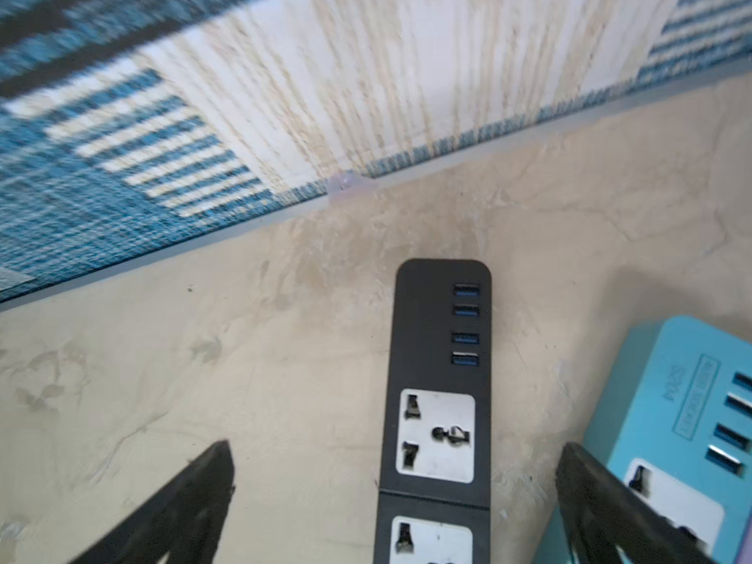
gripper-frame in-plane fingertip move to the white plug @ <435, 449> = right 1.7 centimeters, down 4.4 centimeters
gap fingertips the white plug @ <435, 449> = 6.2 centimeters
